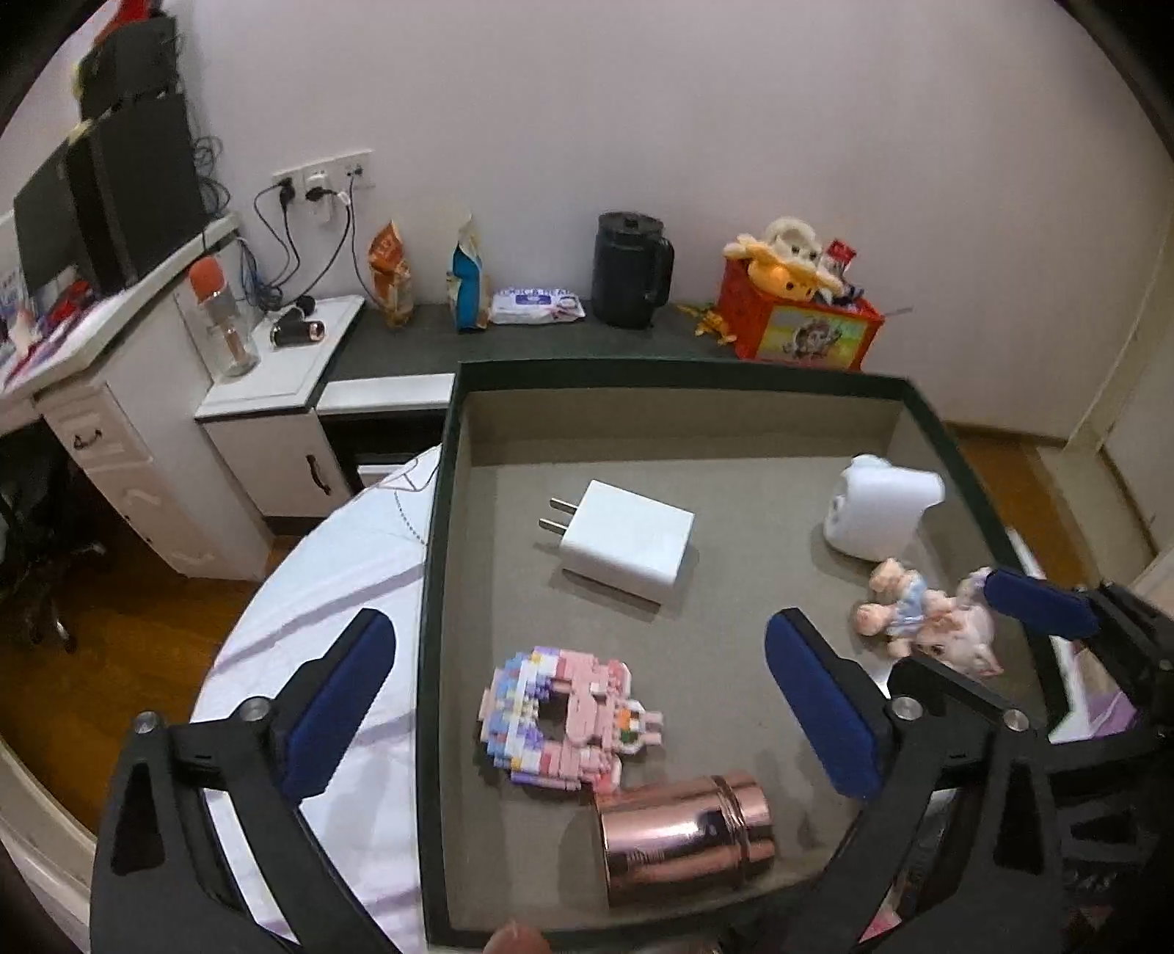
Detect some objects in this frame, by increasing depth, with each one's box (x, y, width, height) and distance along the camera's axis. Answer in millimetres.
- copper metallic cylinder: [596, 772, 180, 133], 98 mm
- pink building block toy: [478, 647, 185, 146], 140 mm
- white power adapter: [539, 481, 155, 122], 190 mm
- clear bottle: [197, 285, 62, 92], 703 mm
- white power adapter: [305, 170, 29, 55], 738 mm
- black pitcher: [591, 211, 83, 118], 794 mm
- orange snack bag: [368, 222, 46, 105], 798 mm
- blue snack bag: [447, 216, 42, 114], 802 mm
- red toy box: [715, 260, 169, 110], 813 mm

